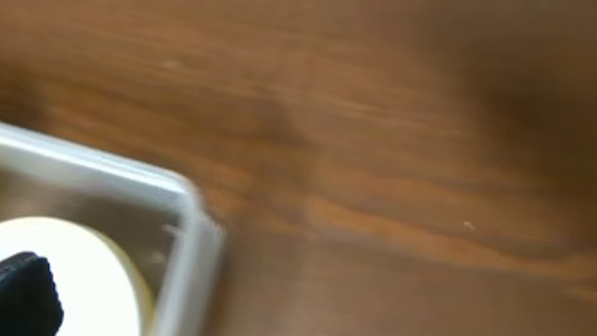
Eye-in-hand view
Query: Is the white bowl located at (102, 288) to your left, gripper-wise? Return a boolean.
Result: True
Query: How far in front of the tool tip does the white bowl located at (102, 288) sit along the gripper's pointing direction, ignoring sideways offset?
Result: 17 cm.
